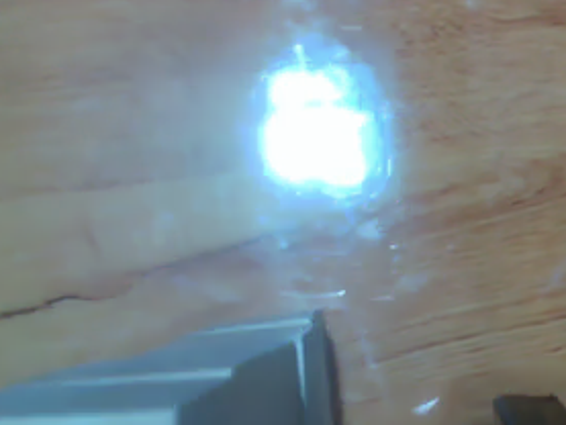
camera-to-pixel (274, 289) distance:
18.6 inches
pixel (340, 278)–pixel (283, 260) distance:
1.2 inches
measured depth of pixel (340, 278):
18.4 inches
pixel (97, 150) depth:
19.1 inches
viewer distance to pixel (454, 15):
18.5 inches
camera depth of pixel (283, 260):
18.6 inches
